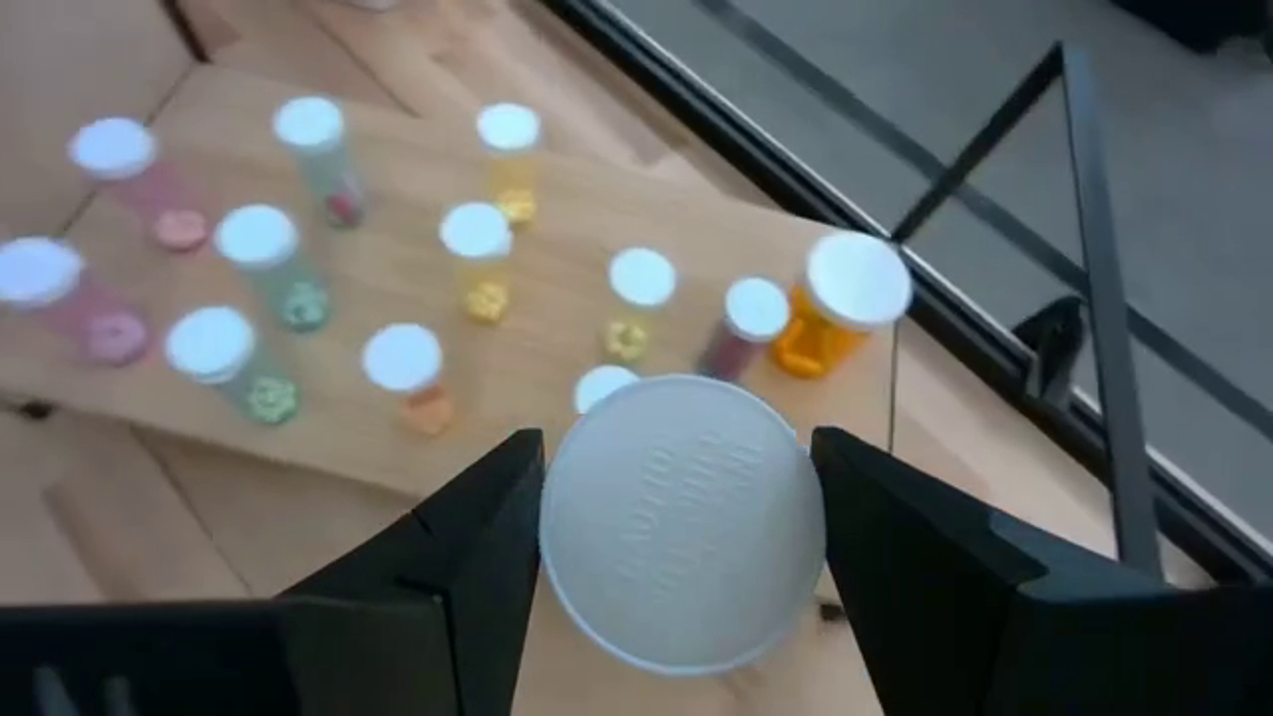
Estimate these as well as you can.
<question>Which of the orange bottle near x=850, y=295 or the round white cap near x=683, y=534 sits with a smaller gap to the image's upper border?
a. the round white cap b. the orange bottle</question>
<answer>b. the orange bottle</answer>
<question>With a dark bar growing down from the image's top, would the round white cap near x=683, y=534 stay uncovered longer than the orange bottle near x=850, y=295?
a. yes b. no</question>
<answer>a. yes</answer>
